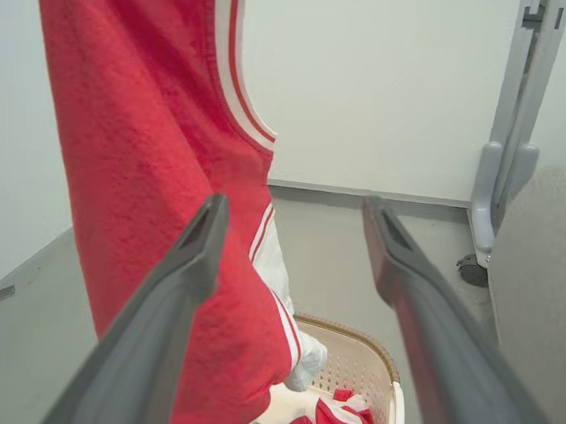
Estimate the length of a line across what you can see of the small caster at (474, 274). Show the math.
True size ~ 6.6 cm
Opposite edges: (462, 258), (483, 286)
Size in the image = sqrt((483 - 462)**2 + (286 - 258)**2) = 35 px
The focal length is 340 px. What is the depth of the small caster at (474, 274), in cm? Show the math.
Depth = focal length * true size / size in the image = 340 * 6.6 / 35 = 64.1 cm
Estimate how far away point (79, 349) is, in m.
0.631
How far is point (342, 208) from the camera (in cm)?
94.2
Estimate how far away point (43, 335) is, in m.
0.671
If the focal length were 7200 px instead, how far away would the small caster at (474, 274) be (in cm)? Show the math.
Depth = focal length * true size / size in the image = 7200 * 6.6 / 35 = 1357.7 cm
